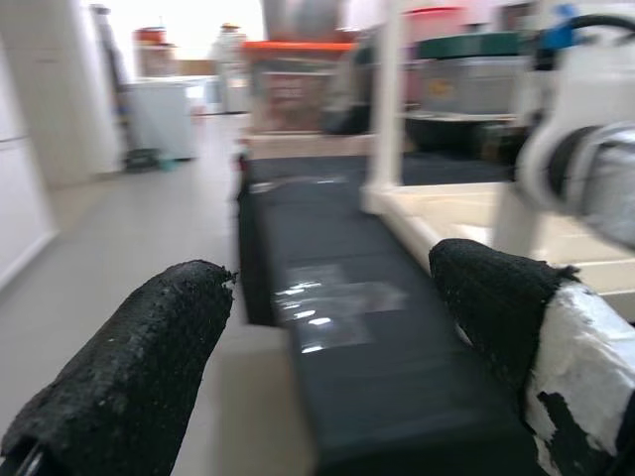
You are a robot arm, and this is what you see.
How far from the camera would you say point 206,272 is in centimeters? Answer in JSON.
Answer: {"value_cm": 9.2}
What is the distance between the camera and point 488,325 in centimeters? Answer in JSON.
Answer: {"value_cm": 8.0}
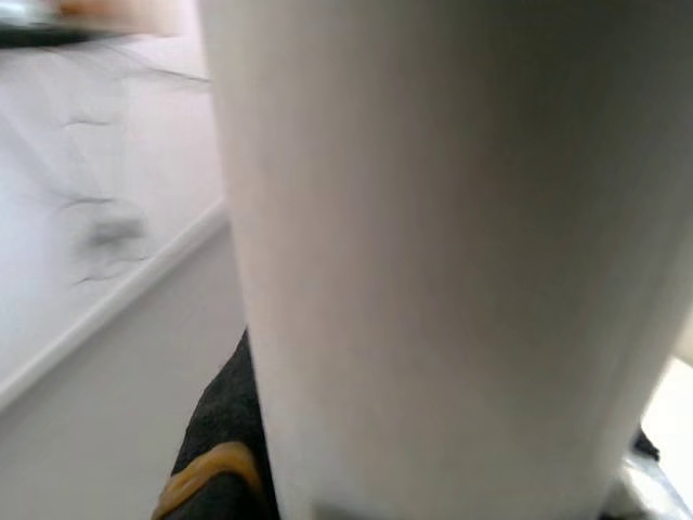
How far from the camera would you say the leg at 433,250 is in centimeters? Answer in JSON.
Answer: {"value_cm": 4.6}
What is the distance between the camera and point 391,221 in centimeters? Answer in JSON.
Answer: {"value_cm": 4.6}
